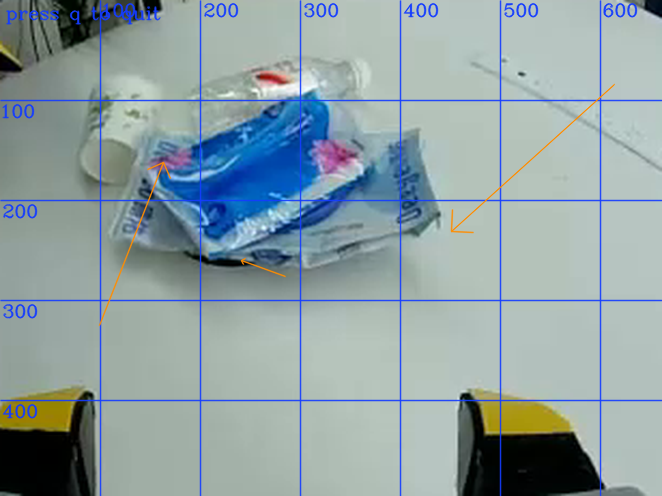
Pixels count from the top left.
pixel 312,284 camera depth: 295 millimeters
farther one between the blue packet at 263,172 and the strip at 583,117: the strip
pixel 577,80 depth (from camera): 476 millimeters
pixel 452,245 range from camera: 316 millimeters
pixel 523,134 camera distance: 402 millimeters
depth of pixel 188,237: 281 millimeters
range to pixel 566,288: 289 millimeters
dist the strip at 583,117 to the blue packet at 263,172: 357 millimeters
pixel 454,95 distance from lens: 444 millimeters
